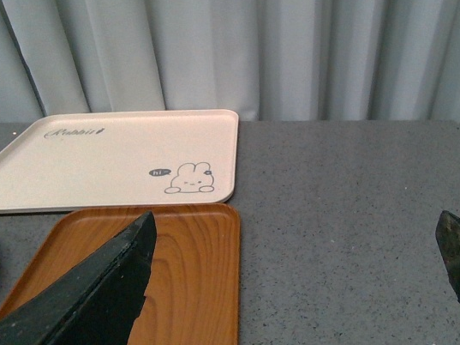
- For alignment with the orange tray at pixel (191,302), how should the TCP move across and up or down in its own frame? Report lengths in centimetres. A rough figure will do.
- 8 cm left / 23 cm down
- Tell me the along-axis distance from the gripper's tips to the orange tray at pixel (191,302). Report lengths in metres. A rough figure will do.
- Around 0.13 m
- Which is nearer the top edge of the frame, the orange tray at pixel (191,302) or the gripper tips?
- The gripper tips
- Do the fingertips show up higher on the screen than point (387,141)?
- No
